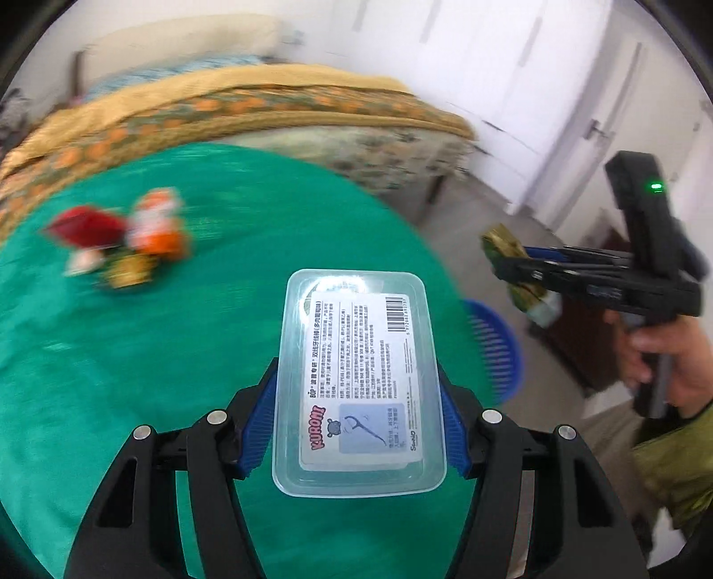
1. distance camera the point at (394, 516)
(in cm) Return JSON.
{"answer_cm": 12.5}
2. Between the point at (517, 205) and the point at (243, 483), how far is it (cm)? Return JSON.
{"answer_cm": 206.4}
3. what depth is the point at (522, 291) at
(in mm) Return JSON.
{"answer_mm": 178}
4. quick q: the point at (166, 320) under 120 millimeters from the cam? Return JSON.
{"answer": false}
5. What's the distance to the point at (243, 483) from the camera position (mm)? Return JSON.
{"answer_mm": 119}
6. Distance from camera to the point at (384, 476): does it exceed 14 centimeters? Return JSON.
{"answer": false}
